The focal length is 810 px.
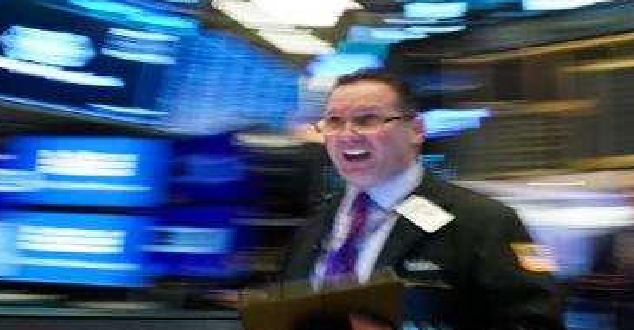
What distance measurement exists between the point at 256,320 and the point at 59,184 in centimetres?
309

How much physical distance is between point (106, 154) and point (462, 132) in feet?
13.5

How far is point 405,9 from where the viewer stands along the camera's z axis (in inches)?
297

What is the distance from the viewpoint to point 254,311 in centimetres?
143

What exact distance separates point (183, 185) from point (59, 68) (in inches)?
35.6

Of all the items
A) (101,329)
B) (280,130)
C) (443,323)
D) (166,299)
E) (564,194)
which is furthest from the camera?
(564,194)

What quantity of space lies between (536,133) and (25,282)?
4641 millimetres

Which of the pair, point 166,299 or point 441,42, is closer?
point 166,299

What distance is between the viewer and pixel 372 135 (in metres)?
1.80

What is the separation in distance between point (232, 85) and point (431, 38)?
3.00 m

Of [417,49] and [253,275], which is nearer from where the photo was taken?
[253,275]

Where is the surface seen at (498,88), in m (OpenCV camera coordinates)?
(1.70, -0.71, 7.49)

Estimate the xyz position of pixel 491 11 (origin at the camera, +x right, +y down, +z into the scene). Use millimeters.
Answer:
(1647, -1450, 7517)

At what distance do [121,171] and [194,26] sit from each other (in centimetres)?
91

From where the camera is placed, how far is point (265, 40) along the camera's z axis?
571 cm

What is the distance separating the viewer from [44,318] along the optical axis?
350 centimetres

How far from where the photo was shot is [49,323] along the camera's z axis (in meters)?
3.51

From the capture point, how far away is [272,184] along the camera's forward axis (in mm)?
4814

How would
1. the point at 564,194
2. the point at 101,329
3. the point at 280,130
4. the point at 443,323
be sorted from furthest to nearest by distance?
the point at 564,194 → the point at 280,130 → the point at 101,329 → the point at 443,323

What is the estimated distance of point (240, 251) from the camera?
4.71 meters

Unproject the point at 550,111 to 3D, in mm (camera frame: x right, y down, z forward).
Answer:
(2084, -477, 7120)

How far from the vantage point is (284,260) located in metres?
2.07

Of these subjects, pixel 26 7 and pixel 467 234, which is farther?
pixel 26 7
